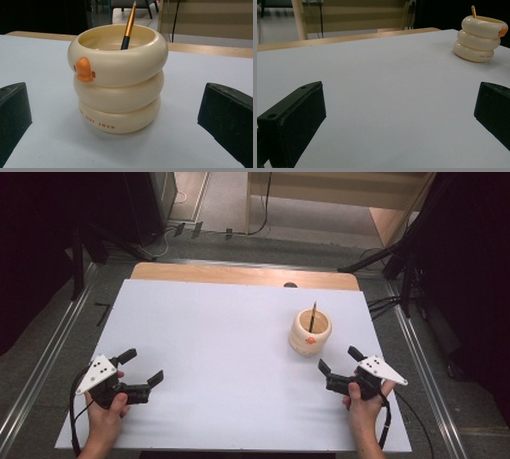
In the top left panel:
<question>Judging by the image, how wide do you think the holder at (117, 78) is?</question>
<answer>10cm</answer>
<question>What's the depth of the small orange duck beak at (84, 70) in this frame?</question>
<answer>15cm</answer>
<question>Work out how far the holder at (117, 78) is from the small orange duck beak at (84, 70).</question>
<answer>3cm</answer>
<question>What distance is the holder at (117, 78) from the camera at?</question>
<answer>15cm</answer>
